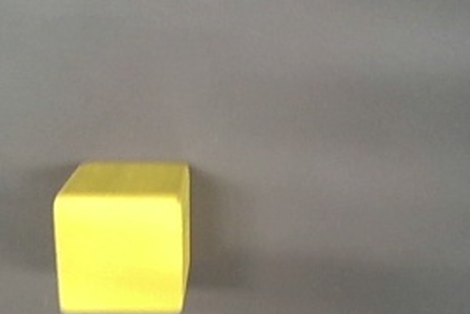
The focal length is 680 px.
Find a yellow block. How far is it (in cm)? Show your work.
Location: (122, 211)
Edges: (56, 238), (188, 238)
Apparent span = 188 − 56 = 132 px
Physical span ≈ 5.1 cm
Depth = focal length × physical span ÷ apparent span = 680 × 5.1 ÷ 132 = 26.3 cm
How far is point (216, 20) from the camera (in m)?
0.286
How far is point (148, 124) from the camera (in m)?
0.298
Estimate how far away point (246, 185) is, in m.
0.305
